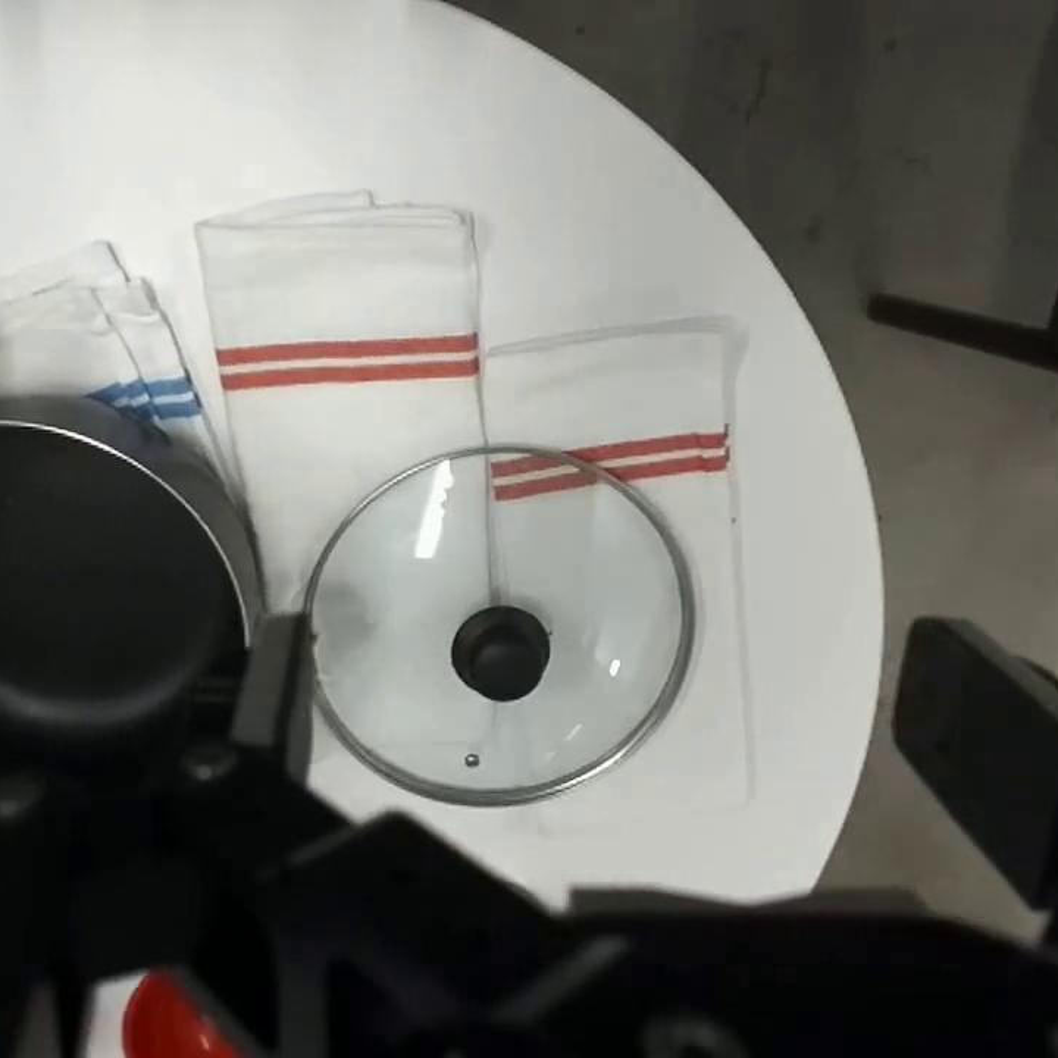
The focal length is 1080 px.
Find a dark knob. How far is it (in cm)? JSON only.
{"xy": [497, 651], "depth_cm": 64.1}
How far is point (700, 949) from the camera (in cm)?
9.0
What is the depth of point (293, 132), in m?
0.587
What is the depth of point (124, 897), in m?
0.109
